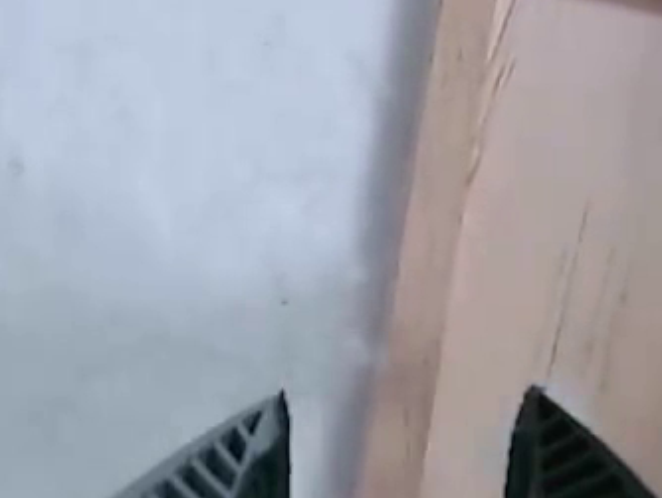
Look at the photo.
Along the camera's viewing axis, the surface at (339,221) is 15 centimetres out.
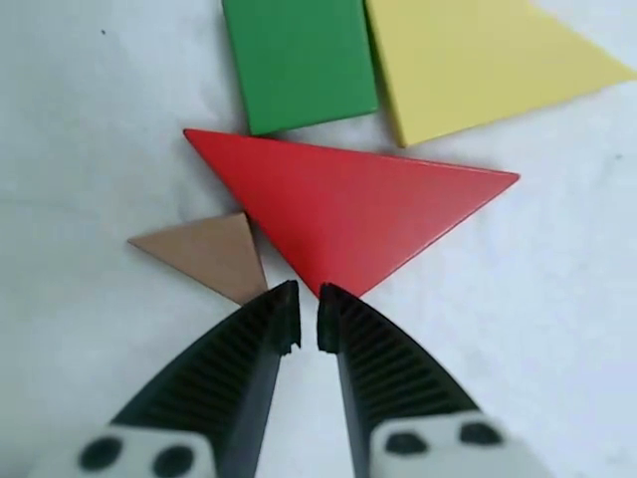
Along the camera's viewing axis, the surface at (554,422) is 16 centimetres out.
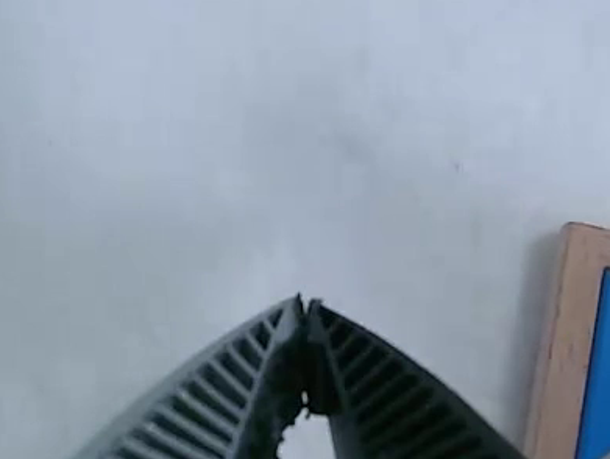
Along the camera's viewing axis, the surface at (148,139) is 17 centimetres out.
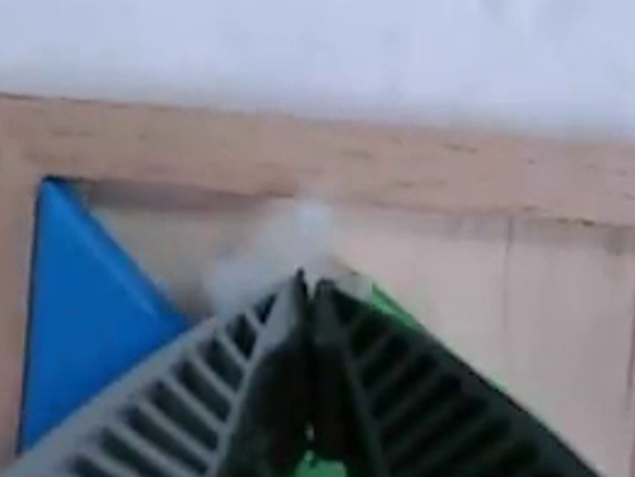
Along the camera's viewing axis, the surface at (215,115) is 12 centimetres out.
